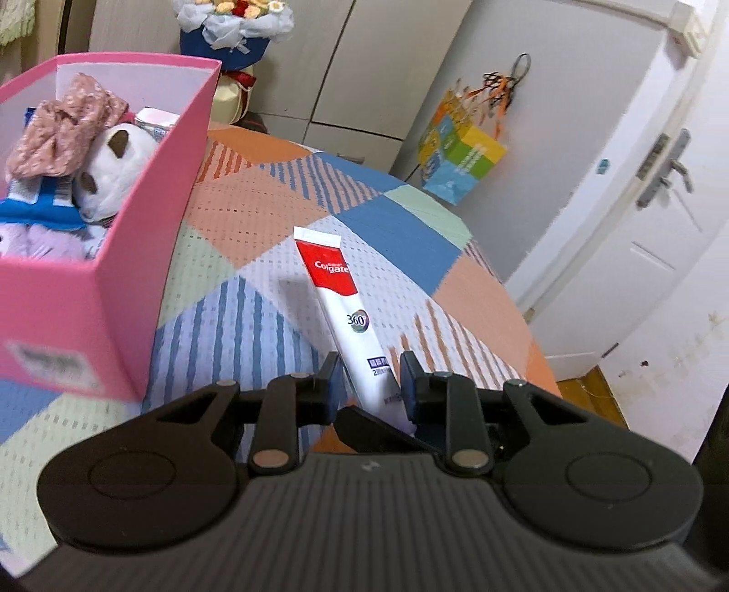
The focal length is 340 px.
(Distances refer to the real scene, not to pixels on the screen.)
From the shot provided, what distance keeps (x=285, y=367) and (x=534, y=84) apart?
2.599 feet

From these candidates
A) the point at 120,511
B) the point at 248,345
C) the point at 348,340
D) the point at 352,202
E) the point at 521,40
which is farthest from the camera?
the point at 521,40

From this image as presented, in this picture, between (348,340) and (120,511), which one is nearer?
(120,511)

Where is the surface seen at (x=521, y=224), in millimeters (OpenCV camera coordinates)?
(330, -121, 675)

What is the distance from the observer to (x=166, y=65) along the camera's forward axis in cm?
23.6

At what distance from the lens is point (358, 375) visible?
14.6 centimetres

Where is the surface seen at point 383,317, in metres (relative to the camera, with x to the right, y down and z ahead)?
(0.013, 0.029, 0.267)

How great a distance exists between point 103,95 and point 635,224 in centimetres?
92.9

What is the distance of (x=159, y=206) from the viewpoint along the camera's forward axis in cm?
15.2

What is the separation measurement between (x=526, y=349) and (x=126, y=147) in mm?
395

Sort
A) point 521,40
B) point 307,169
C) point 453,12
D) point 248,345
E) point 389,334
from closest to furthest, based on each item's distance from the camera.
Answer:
1. point 248,345
2. point 389,334
3. point 307,169
4. point 521,40
5. point 453,12

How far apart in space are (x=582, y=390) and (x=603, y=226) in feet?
3.467

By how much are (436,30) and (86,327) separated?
1104 millimetres

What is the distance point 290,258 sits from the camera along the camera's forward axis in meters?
0.269

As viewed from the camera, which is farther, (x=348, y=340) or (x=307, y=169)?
(x=307, y=169)

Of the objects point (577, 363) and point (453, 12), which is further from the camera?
point (577, 363)

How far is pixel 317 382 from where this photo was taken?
0.105 metres

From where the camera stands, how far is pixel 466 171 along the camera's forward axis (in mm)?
719

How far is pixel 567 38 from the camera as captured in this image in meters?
0.520

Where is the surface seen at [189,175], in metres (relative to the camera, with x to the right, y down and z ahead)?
(-0.147, -0.087, 0.245)

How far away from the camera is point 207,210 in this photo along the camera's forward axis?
0.273m

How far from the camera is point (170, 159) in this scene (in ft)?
0.507

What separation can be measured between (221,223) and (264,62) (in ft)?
2.432
